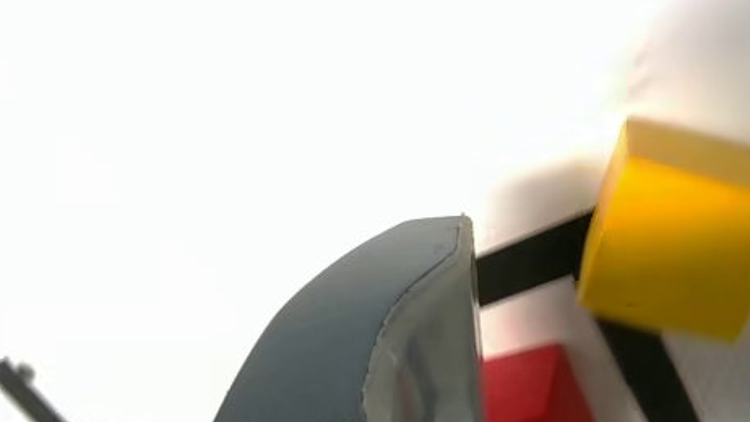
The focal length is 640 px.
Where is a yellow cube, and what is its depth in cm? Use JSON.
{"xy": [695, 216], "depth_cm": 14.3}
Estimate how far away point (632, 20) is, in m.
0.163
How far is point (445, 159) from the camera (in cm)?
19.3
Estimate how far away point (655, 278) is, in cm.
15.2
